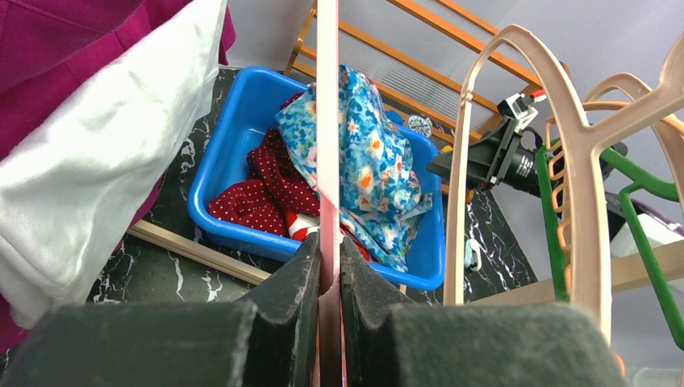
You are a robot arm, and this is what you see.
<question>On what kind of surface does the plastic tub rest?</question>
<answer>The tub rests on a dark surface with white, marble-like streaks.</answer>
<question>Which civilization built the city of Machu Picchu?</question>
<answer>Machu Picchu was built by the Inca civilization.</answer>
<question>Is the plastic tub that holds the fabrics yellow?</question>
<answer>No, the tub is blue.</answer>
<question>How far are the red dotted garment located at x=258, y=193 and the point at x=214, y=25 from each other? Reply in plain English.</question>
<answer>~11.1 inches</answer>
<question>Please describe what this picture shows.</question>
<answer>The picture shows a blue plastic tub containing patterned fabrics on a dark surface, with white and magenta cloth on the left, plastic hangers on the right, and a dark gripper in the foreground.</answer>
